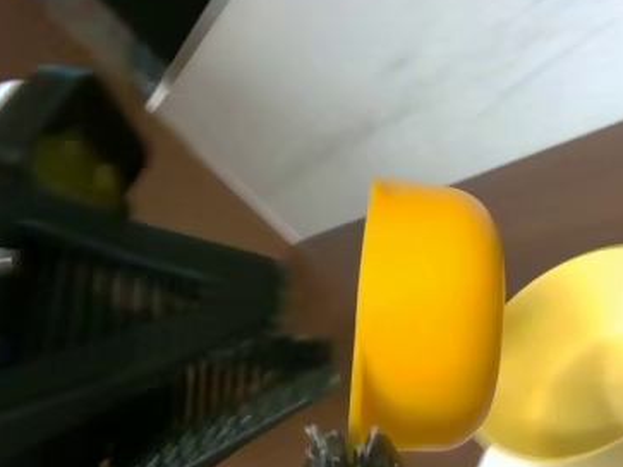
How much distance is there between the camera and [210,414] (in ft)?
0.542

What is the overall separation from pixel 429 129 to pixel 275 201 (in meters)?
0.428

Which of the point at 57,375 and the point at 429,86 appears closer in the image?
the point at 57,375

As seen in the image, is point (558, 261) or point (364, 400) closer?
point (364, 400)

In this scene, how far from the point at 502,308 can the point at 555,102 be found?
516mm

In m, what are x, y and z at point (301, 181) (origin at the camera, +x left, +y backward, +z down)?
(0.014, -0.951, -0.088)

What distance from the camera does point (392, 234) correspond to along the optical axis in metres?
0.111

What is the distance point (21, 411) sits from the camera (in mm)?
109

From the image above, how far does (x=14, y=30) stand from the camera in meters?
0.969

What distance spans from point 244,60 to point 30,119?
2.231ft

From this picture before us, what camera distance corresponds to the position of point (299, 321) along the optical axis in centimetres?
78.5

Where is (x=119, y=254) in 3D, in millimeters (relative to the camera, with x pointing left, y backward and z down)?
(42, -129, 5)

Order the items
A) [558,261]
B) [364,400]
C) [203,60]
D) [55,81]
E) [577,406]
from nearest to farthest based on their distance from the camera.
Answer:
[364,400] < [55,81] < [577,406] < [558,261] < [203,60]

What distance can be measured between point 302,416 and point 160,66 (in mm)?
756

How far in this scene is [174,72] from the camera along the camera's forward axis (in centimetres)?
94.2

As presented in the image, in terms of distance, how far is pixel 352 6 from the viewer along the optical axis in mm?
626

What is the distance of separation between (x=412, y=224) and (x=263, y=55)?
2.337ft

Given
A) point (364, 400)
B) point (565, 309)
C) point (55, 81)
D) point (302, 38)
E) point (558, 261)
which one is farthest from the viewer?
point (302, 38)

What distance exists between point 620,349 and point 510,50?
0.368m

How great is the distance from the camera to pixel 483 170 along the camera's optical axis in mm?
683

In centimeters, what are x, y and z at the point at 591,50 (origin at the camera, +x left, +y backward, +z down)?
(-25.8, -49.7, -16.9)

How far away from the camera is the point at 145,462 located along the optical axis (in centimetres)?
16.5

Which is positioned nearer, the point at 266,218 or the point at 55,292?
the point at 55,292
